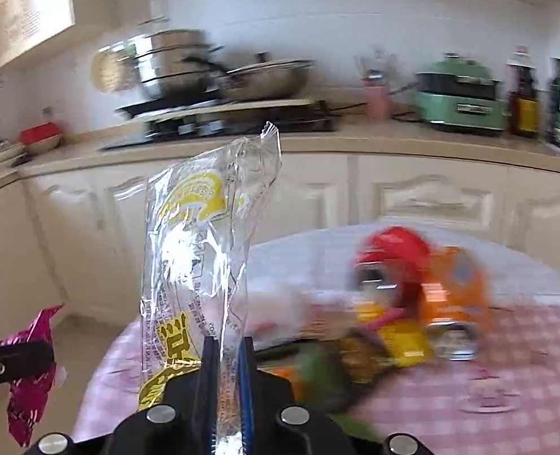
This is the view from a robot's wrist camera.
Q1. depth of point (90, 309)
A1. Looks like 133.4 cm.

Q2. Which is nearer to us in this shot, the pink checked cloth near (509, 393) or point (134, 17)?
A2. The closer one is the pink checked cloth near (509, 393).

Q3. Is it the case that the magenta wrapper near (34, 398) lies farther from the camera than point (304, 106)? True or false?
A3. False

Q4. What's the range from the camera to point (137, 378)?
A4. 26.5 cm or so.

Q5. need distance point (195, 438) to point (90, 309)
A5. Estimated: 152.8 cm.

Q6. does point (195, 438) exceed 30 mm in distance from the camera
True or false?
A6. True

